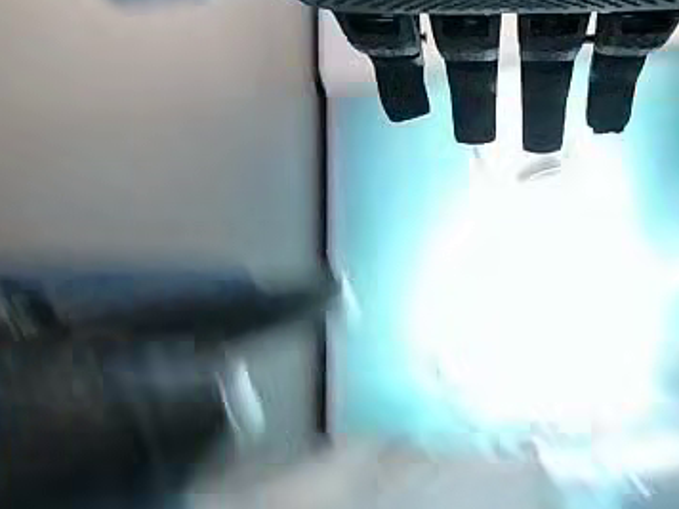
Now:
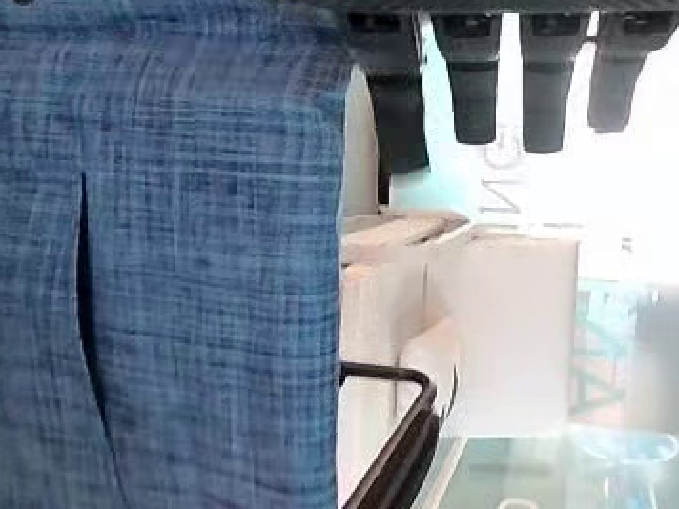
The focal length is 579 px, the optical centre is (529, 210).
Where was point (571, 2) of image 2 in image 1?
on the gripper
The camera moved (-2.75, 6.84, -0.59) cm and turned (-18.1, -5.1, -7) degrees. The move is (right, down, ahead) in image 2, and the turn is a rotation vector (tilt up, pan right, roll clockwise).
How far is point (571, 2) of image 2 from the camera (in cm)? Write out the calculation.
Match in image 1: it moves with the camera, so can't triangulate
Depth by eye ≈ 7.8 cm
